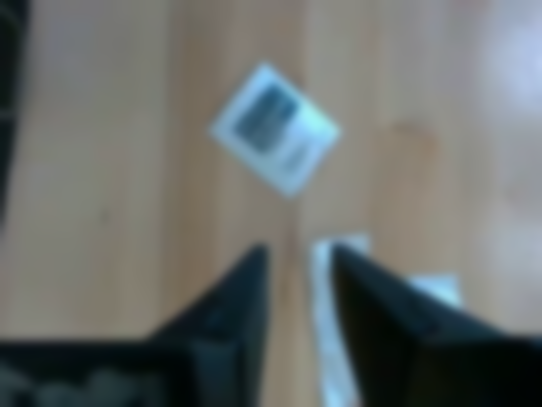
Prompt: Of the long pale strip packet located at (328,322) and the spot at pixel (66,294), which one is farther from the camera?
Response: long pale strip packet located at (328,322)

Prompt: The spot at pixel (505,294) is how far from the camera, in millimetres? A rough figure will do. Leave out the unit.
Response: 228

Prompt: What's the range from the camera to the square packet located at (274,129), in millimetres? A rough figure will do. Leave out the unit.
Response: 199

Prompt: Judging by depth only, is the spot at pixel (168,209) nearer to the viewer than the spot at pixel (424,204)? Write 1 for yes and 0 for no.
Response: 1

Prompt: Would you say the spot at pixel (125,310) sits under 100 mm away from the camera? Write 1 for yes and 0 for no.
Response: 0

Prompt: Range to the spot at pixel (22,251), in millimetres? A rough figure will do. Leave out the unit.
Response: 165

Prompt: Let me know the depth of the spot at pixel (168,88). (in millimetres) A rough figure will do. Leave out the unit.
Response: 188

